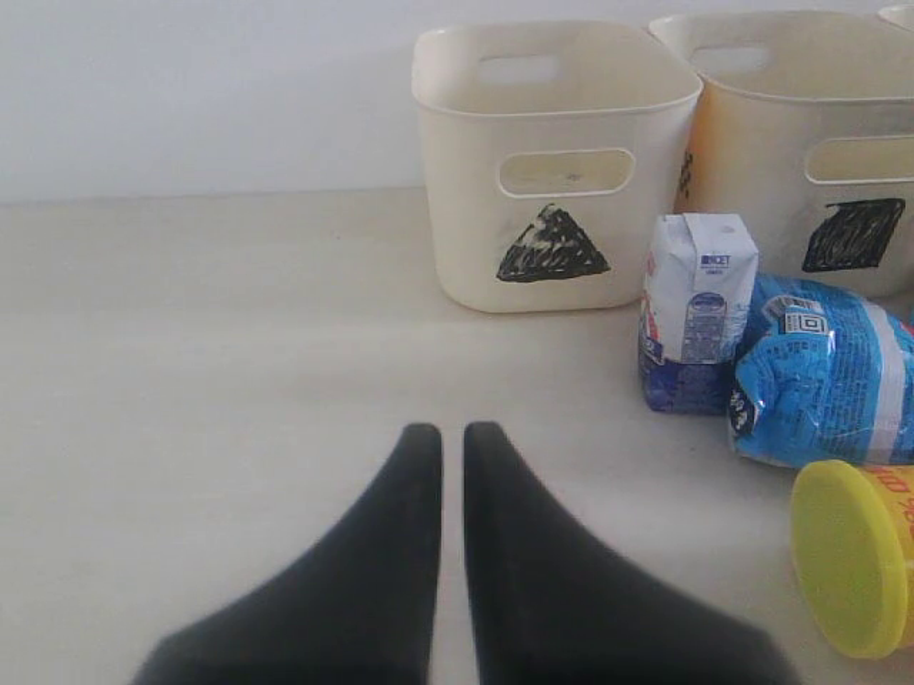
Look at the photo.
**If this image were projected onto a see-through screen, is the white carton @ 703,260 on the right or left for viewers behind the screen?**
left

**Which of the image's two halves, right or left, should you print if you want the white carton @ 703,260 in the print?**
right

